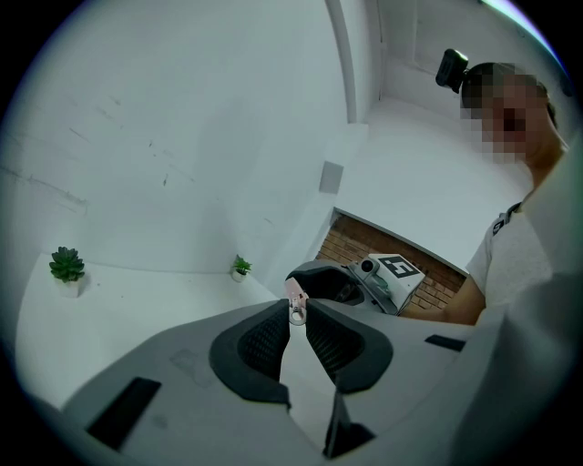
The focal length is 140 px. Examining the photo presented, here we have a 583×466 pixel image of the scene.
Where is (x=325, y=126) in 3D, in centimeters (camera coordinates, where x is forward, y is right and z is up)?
(69.0, 19.0, 64.0)

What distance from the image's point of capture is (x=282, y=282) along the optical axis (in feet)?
3.08

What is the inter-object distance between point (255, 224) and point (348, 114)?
1.08 m

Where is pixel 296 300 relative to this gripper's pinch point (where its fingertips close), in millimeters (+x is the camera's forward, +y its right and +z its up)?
(0, -6, -4)

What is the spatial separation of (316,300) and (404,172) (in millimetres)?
1239

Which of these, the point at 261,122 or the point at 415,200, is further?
the point at 415,200

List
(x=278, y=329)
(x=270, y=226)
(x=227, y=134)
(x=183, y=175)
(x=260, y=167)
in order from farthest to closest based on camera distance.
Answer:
1. (x=270, y=226)
2. (x=260, y=167)
3. (x=227, y=134)
4. (x=183, y=175)
5. (x=278, y=329)

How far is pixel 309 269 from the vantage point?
159mm

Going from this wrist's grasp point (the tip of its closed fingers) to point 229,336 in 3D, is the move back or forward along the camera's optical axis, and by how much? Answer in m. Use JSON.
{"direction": "back", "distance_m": 0.054}

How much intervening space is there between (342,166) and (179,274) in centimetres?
100.2

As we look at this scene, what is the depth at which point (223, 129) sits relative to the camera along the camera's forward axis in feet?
0.98

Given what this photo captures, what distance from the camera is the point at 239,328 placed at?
0.06m

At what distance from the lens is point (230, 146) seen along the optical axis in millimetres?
344

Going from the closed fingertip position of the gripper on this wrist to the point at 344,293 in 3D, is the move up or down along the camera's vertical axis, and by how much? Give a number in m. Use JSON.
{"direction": "down", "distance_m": 0.031}

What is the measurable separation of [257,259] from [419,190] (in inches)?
48.12

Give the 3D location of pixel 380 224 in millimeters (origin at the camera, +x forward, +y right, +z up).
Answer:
(856, 594, 66)

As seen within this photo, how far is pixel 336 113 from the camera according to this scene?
70.7 centimetres

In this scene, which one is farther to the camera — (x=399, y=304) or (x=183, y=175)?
(x=183, y=175)

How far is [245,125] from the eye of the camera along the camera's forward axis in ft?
1.12

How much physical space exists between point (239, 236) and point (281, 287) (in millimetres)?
555

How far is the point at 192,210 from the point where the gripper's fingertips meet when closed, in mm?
394

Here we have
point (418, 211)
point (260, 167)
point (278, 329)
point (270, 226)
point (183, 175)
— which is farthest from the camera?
point (418, 211)

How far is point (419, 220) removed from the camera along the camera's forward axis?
75.8 centimetres

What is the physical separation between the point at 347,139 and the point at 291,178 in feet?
2.02

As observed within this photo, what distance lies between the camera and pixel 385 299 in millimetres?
151

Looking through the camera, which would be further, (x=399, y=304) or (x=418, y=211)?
(x=418, y=211)

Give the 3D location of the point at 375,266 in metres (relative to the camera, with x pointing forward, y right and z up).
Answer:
(0.177, 0.117, -0.046)
